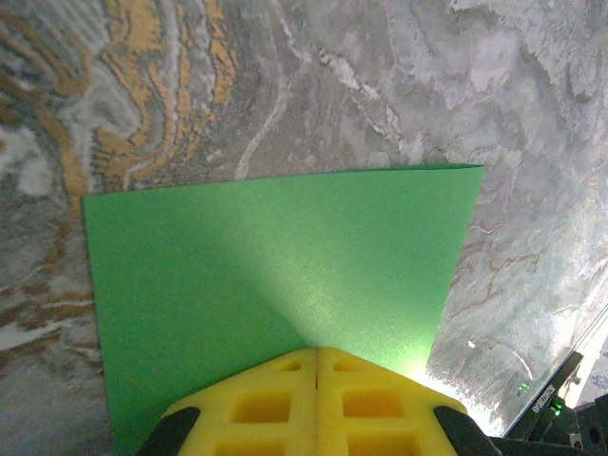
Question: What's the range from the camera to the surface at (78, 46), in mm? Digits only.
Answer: 42

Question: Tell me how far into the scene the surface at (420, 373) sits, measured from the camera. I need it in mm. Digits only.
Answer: 137

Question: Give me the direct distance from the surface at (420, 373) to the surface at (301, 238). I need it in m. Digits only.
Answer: 0.091

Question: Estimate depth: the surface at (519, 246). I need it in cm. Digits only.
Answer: 16.6

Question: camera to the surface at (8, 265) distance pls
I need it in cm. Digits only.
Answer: 4.5

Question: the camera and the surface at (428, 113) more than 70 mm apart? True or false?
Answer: true

